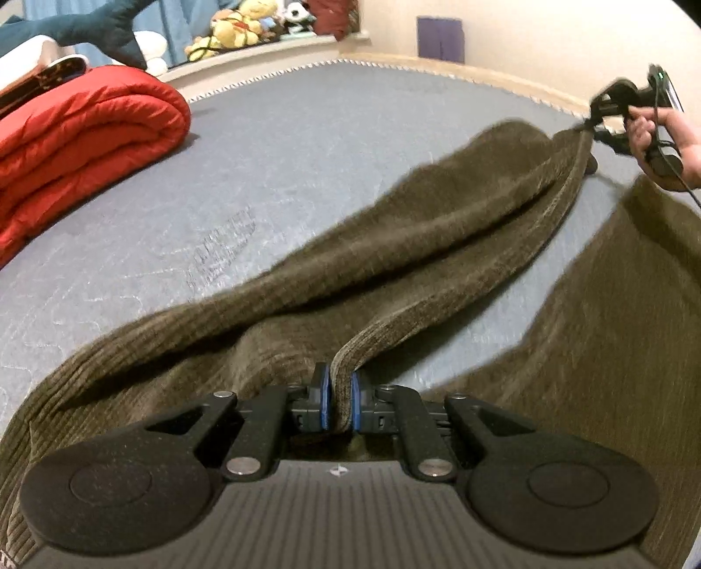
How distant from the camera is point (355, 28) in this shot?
3.673ft

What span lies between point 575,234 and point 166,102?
0.67 meters

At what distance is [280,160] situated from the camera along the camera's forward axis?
0.44m

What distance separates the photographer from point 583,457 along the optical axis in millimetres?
53

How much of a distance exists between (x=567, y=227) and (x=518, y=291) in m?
0.12

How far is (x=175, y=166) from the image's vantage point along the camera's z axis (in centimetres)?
49.9

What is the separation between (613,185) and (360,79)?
0.80 metres

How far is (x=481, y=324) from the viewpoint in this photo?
0.21m

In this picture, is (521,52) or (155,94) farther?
(521,52)

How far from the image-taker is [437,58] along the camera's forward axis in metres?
1.05

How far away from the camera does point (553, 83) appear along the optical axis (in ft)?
2.93

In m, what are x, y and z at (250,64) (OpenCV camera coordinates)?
(-0.355, -0.886, 1.004)

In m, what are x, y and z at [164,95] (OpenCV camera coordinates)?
(-0.337, -0.374, 0.468)

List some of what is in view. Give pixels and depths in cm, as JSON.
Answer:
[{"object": "grey mattress", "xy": [285, 145], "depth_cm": 48.6}, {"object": "folded red quilt", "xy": [83, 145], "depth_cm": 40.1}]

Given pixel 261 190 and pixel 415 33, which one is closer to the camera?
pixel 261 190

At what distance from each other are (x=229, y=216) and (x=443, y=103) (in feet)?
1.85

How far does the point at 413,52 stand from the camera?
47.70 inches

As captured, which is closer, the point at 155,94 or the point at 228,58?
the point at 155,94
